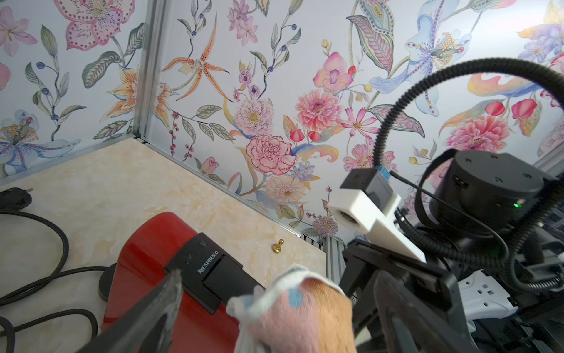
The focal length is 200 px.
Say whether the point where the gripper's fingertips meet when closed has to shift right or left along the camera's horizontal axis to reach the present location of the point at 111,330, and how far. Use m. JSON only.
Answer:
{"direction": "left", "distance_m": 0.049}

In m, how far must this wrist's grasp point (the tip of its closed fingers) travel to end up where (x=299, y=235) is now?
0.612

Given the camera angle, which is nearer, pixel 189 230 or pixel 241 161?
pixel 189 230

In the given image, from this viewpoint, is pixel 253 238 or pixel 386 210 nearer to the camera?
pixel 386 210

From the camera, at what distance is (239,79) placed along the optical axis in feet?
1.833

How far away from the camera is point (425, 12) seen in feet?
1.404

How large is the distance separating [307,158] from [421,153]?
12.37 inches

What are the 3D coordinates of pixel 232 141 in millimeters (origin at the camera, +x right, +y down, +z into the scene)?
(-153, -92, 642)

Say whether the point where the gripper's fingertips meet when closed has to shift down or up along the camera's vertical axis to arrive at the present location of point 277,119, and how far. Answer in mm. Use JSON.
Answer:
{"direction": "up", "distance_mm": 195}

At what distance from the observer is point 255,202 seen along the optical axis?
2.374 ft

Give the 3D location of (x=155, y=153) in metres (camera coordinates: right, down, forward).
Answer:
(-0.381, -0.052, 0.610)

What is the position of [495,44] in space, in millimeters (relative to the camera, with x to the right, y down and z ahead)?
(469, -259, 428)

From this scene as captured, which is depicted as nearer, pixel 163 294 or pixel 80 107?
pixel 163 294

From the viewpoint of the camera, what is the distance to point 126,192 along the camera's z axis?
1.547 feet

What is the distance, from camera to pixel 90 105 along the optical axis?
48.6 cm

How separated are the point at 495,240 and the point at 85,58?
0.715 m

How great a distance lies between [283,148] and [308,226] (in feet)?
0.967

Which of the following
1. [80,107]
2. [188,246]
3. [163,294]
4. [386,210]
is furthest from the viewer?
[80,107]

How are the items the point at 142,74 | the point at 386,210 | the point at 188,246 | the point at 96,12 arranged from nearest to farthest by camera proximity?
the point at 386,210
the point at 188,246
the point at 96,12
the point at 142,74

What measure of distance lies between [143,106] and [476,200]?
770 millimetres

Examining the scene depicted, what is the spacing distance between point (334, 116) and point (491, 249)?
0.434 metres

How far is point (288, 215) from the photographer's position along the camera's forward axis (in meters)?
0.721

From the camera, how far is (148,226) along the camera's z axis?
23.8 centimetres

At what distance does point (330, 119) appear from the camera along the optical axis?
0.558m

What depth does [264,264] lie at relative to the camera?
50.9 centimetres

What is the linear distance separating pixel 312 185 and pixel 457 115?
16.26 inches

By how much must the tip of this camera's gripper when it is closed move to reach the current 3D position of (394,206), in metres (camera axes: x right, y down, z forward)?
(0.097, -0.023, 0.071)
